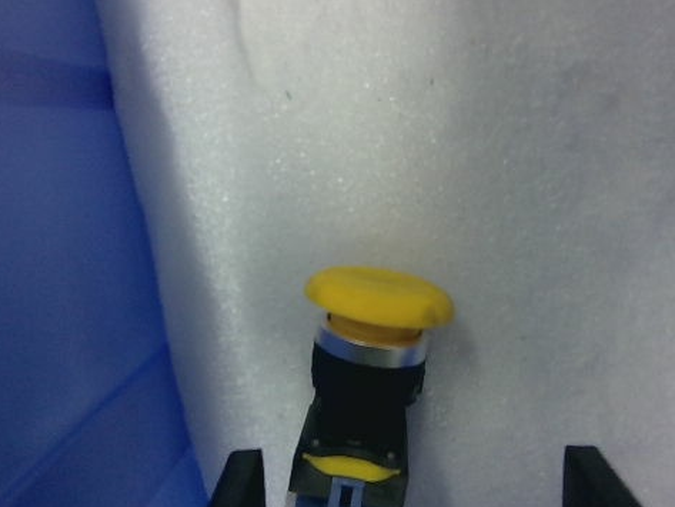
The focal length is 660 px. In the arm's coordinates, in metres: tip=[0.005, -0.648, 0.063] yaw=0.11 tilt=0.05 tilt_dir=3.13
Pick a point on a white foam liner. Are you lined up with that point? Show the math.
White foam liner: at (541, 182)
Where the gripper would land: (410, 470)
Gap right in the image ≈ 0.038 m
Gap up in the image ≈ 0.070 m
Image right, in the arm's axes = (cos(yaw), sin(yaw)) = (cos(0.11), sin(0.11)) = (0.994, 0.110)
Image up, in the arm's axes = (-sin(yaw), cos(yaw)) = (-0.110, 0.994)
Move = gap right * image right + gap up * image up = 0.038 * (0.994, 0.110) + 0.070 * (-0.110, 0.994) = (0.030, 0.074) m
Target = tip + move = (0.005, -0.648) + (0.030, 0.074) = (0.035, -0.574) m
Distance to move = sqrt(0.030^2 + 0.074^2) = 0.080 m
Lined up (within 0.02 m)? 0.080 >= 0.02, so no
